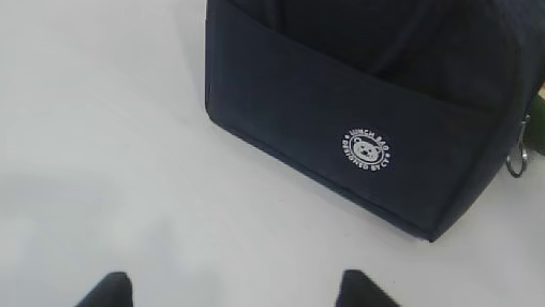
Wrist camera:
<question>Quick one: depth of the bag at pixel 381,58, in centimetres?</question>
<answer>Around 30.2 cm.</answer>
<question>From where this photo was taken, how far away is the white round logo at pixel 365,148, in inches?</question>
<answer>The camera is 14.2 in from the white round logo at pixel 365,148.</answer>
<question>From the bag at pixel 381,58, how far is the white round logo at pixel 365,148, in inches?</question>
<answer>Somewhere around 3.0 in.</answer>
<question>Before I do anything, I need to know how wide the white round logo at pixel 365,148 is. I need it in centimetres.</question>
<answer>Roughly 3.4 cm.</answer>
